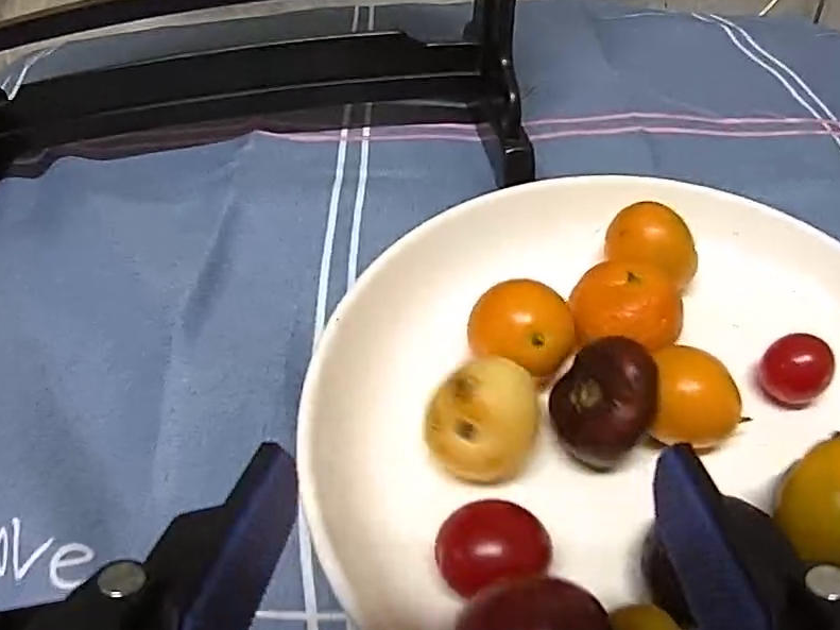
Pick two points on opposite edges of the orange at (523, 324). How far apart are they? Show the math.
Real span ~ 3.6 cm
Edges: (473, 307), (574, 343)
Span in the image = sqrt((574 - 473)**2 + (343 - 307)**2) = 107 px
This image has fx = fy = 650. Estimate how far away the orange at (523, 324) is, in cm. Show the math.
Depth = focal length * real span / span in the image = 650 * 3.6 / 107 = 21.9 cm
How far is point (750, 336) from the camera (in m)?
0.257
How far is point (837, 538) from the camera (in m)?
0.145
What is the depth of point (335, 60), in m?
0.345
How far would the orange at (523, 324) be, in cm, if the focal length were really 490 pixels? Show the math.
Depth = focal length * real span / span in the image = 490 * 3.6 / 107 = 16.5 cm
